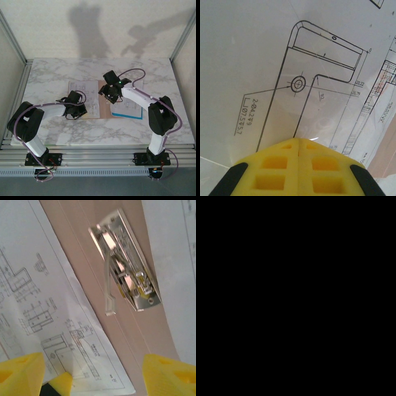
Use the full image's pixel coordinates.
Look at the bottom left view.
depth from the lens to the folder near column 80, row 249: 0.179 meters
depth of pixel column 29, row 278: 0.220 meters
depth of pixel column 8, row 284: 0.240 meters
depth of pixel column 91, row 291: 0.187 meters
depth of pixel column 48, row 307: 0.221 meters
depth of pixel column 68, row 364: 0.234 meters
